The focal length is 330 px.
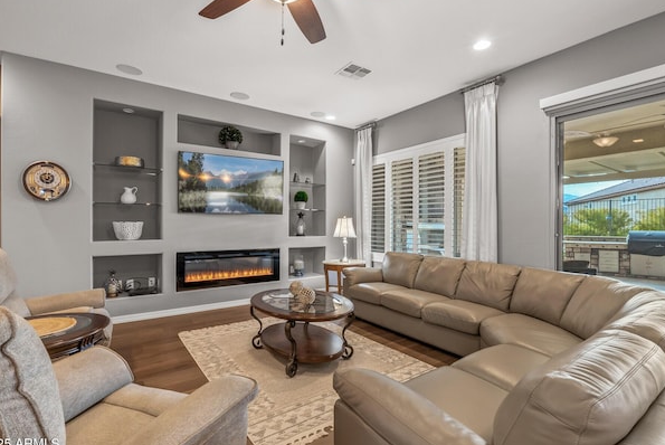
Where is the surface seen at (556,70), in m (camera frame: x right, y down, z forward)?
(2.26, -1.53, 3.30)

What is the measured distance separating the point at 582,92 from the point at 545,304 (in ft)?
6.66

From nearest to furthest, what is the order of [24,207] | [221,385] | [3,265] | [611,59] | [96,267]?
[221,385]
[3,265]
[611,59]
[24,207]
[96,267]

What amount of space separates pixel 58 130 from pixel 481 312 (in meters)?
4.78

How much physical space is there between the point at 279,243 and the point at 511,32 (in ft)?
12.9

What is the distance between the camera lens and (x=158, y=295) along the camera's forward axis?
427cm

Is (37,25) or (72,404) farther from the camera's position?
(37,25)

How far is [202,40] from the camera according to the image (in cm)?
315

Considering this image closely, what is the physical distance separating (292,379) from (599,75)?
3.81 meters

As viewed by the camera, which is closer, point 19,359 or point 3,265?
point 19,359

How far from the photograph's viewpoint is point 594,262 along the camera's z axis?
3167 millimetres

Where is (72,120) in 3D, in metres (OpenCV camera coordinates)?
(-2.94, -1.15, 3.77)

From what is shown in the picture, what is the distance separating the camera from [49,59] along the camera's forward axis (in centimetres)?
360

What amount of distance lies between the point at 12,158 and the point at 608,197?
19.6ft

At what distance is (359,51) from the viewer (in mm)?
3310

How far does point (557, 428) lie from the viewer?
2.44ft

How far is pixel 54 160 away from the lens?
3679 mm

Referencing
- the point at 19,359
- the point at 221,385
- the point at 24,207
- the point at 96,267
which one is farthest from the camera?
the point at 96,267

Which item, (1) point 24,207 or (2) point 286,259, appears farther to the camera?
(2) point 286,259

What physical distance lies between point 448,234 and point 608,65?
2.35 meters

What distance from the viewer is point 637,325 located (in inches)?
46.0

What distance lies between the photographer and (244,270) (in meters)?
4.99

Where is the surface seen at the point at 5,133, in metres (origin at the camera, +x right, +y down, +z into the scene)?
(-3.36, -0.91, 3.44)
